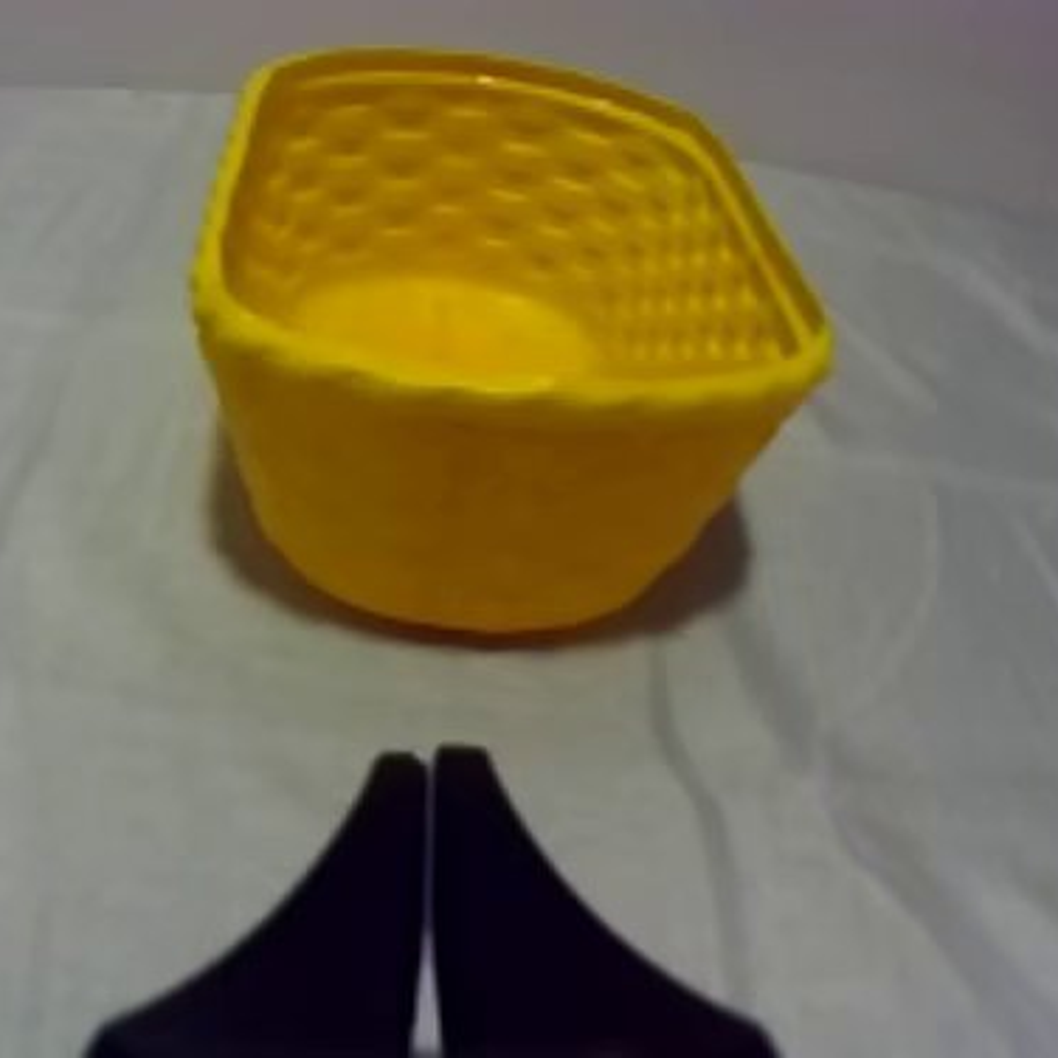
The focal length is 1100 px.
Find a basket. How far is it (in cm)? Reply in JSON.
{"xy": [516, 327], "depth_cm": 46.0}
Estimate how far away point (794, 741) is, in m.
0.329
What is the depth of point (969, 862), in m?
0.304
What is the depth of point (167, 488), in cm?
36.7
